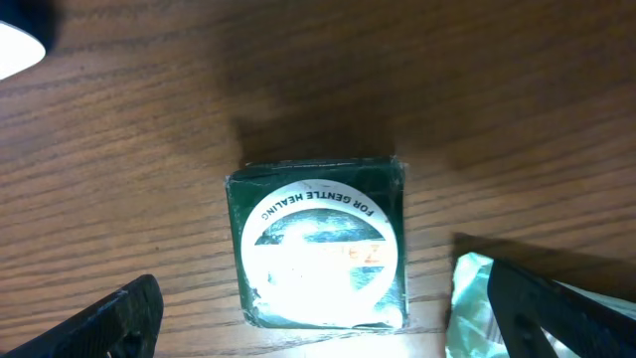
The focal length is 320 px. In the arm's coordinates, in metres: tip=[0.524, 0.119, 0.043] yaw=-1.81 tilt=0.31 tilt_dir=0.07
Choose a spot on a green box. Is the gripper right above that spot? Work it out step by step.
Green box: at (318, 244)
Going straight down, the gripper lands at: (319, 271)
Error right in the image ≈ 0.000 m
Error up in the image ≈ 0.010 m
Image right, in the arm's axes = (cos(yaw), sin(yaw)) = (cos(-1.81), sin(-1.81)) = (-0.237, -0.972)
Image up, in the arm's axes = (-sin(yaw), cos(yaw)) = (0.972, -0.237)
Move = error right * image right + error up * image up = 0.000 * (-0.237, -0.972) + 0.010 * (0.972, -0.237) = (0.010, -0.002) m
Target = tip + move = (0.524, 0.119) + (0.010, -0.002) = (0.534, 0.117) m
Length of the move = sqrt(0.010^2 + (-0.002)^2) = 0.010 m
Lined up (within 0.02 m)? 0.010 < 0.02, so yes
